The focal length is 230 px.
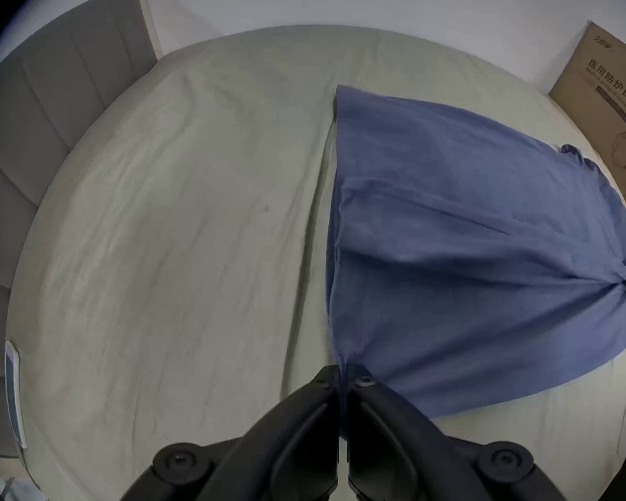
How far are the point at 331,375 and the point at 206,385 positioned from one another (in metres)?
0.087

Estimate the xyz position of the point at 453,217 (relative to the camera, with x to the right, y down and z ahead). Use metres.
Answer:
(0.115, -0.030, 0.167)

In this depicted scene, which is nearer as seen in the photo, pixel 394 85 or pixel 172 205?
pixel 172 205

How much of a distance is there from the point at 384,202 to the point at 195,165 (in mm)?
178

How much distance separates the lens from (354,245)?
6.18 inches

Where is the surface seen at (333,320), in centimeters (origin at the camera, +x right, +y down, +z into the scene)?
(1.2, 4.2, 13.6)

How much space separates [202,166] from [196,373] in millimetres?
176

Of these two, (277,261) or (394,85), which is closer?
(277,261)

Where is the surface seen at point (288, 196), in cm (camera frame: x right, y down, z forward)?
(-1.9, -4.2, 17.8)

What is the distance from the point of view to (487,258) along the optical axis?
0.148m

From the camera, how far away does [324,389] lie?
3.14 inches

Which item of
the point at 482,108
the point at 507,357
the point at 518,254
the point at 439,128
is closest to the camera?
the point at 507,357

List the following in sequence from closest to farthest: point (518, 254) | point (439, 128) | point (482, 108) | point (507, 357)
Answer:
1. point (507, 357)
2. point (518, 254)
3. point (439, 128)
4. point (482, 108)

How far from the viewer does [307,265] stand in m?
0.152

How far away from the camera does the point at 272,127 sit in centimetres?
21.9

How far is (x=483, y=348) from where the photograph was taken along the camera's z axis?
13.0cm

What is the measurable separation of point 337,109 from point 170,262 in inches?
8.71

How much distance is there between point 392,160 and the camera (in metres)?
0.194

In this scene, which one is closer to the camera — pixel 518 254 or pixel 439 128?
pixel 518 254

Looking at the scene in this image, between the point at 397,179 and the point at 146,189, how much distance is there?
24.0 cm

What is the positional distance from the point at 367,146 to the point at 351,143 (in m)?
0.015

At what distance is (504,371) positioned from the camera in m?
0.121

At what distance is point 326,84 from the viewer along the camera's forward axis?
0.266 m
